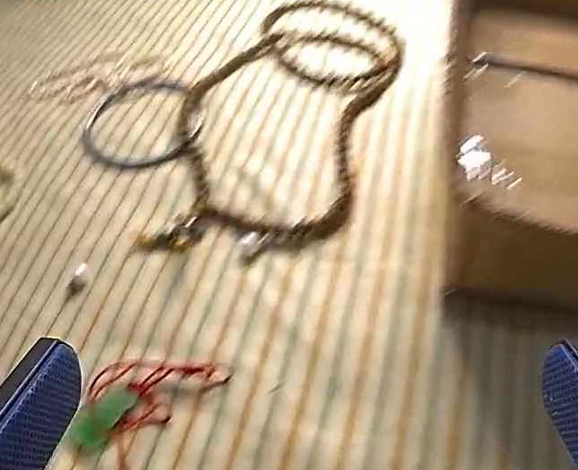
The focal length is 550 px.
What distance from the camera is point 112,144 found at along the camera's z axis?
0.290m

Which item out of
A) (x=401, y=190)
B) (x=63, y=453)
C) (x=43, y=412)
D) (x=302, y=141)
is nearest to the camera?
(x=43, y=412)

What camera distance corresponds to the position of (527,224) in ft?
0.526

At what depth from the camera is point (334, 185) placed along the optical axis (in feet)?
0.852

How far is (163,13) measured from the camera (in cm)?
37.9

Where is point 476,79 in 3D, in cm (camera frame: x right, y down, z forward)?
(10.8, -8.9, 29.5)

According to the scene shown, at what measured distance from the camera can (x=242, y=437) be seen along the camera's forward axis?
191 mm

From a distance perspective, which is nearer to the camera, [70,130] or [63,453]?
[63,453]

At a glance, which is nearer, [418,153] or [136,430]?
[136,430]

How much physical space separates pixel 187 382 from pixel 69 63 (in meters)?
0.252

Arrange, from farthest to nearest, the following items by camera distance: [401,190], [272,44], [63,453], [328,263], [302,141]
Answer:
[272,44], [302,141], [401,190], [328,263], [63,453]

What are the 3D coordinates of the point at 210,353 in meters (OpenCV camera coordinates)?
(-0.031, 0.047, 0.212)

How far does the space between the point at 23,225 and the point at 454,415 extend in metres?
0.219

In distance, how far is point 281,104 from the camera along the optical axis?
0.984 ft

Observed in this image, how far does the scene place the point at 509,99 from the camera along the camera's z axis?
0.284 metres

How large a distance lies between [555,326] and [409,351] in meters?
0.062

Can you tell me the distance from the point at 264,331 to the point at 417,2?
272 mm

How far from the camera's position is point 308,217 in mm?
249

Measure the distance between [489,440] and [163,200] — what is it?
0.181 meters

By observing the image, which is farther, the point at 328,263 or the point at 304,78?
the point at 304,78

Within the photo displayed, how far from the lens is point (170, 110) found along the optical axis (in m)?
0.304

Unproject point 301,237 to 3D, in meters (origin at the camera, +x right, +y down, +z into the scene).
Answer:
(0.005, 0.001, 0.243)

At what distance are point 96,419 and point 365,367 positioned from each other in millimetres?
105
